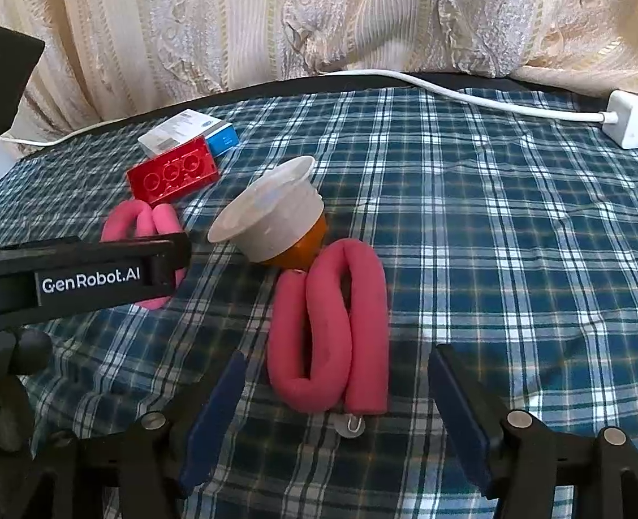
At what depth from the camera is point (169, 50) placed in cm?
33.6

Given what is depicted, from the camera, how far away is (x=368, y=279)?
0.445 feet

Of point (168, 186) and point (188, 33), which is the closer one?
point (168, 186)

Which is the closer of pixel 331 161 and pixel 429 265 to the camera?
pixel 429 265

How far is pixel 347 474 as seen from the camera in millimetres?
105

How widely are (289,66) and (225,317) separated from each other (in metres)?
0.30

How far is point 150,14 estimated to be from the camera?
292 millimetres

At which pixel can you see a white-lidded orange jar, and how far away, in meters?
(275, 223), 0.147 meters

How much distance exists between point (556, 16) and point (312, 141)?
26.3cm

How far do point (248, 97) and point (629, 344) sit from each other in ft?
1.29

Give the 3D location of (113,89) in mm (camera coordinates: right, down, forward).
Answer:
(-297, -240, 392)

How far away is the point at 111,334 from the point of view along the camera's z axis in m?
0.17

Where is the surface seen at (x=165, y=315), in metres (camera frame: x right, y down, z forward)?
(-0.080, 0.029, 0.169)

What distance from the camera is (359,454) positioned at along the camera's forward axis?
0.11m

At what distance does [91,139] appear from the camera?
403mm

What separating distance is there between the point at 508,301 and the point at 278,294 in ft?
0.33

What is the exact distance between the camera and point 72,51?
332 mm

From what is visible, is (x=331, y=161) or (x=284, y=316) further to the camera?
(x=331, y=161)
